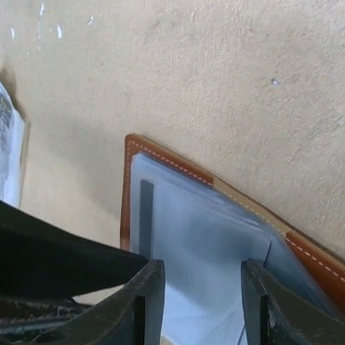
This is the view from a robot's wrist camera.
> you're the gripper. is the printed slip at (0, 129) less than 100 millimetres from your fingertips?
nope
